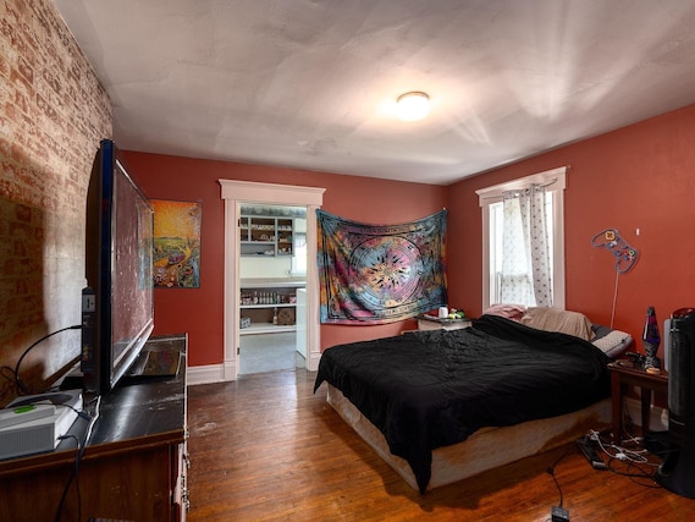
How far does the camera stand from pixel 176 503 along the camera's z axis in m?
1.22

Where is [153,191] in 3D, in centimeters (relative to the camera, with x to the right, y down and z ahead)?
(-202, -73, 378)

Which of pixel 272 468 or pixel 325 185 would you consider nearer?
pixel 272 468

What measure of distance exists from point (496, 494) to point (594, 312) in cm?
204

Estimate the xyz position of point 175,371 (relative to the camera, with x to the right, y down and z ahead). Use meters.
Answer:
(-0.80, 0.52, 1.69)

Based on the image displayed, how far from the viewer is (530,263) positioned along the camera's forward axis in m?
3.75

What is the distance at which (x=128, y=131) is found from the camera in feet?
10.3

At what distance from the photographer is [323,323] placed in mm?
4376

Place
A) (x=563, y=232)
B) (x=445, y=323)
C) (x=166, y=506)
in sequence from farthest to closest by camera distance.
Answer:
(x=445, y=323) > (x=563, y=232) > (x=166, y=506)

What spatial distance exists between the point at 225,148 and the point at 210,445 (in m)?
2.66

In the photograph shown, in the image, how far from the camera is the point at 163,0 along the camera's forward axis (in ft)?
5.20

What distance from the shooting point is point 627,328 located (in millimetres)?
2868

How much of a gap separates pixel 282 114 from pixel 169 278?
216cm

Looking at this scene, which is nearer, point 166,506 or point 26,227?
point 166,506

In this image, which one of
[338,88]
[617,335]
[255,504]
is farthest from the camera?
[617,335]

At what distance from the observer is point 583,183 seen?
3.21m

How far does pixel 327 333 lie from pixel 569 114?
3337mm

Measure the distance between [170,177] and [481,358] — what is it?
3.55 m

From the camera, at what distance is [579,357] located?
2.63 metres

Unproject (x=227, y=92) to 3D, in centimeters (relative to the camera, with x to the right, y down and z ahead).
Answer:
(-80, -114, 242)

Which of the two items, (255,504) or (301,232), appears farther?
(301,232)

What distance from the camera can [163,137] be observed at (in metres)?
3.29

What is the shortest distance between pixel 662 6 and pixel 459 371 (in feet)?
7.27
